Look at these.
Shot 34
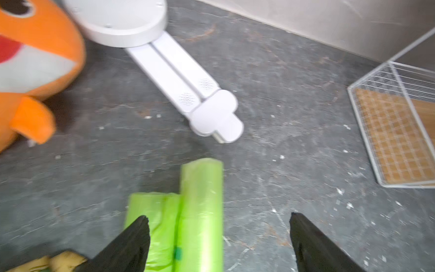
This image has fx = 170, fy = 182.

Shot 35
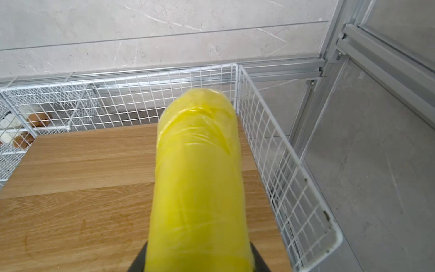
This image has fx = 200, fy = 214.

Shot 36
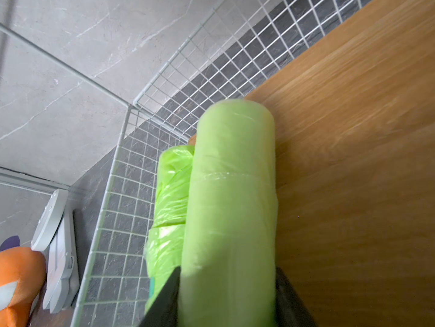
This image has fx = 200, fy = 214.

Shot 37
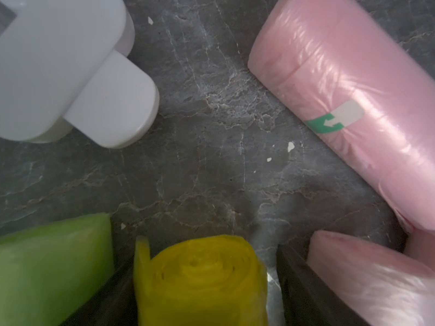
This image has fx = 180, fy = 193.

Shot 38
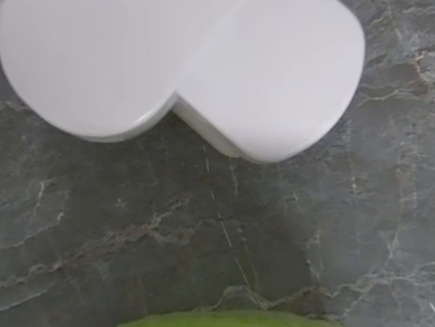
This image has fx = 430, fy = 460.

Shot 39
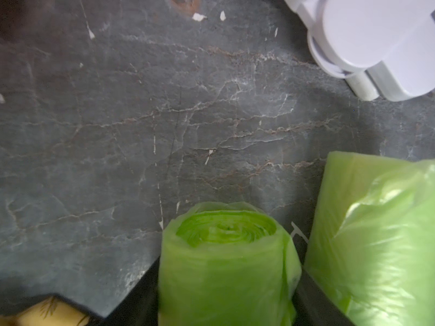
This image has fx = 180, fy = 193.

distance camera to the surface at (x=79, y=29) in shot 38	89 millimeters
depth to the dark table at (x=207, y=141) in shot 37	111 millimeters
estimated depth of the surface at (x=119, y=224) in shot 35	179 millimeters
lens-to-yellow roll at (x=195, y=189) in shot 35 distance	86 millimeters
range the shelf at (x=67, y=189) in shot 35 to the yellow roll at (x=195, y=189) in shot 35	196 millimeters
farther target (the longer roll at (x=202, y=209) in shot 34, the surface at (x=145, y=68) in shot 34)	The surface at (x=145, y=68) in shot 34
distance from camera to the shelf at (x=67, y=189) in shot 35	202 millimeters
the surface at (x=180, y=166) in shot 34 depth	229 millimeters
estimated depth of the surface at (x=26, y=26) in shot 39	97 millimeters
